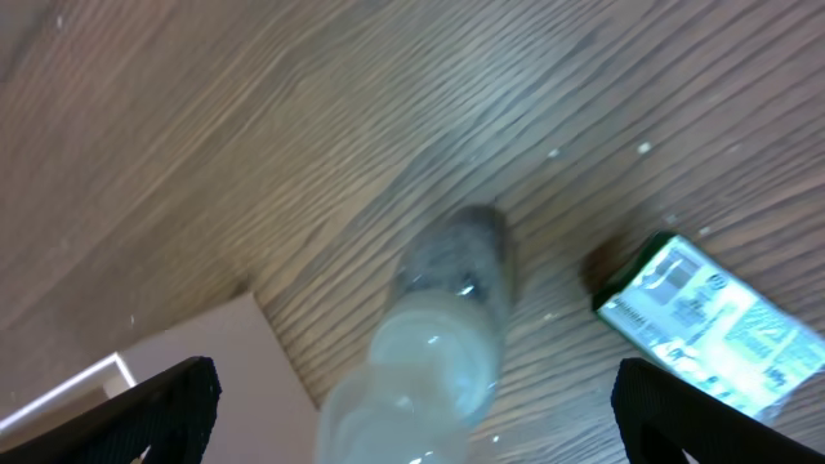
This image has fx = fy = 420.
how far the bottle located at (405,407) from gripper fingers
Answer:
0.8 centimetres
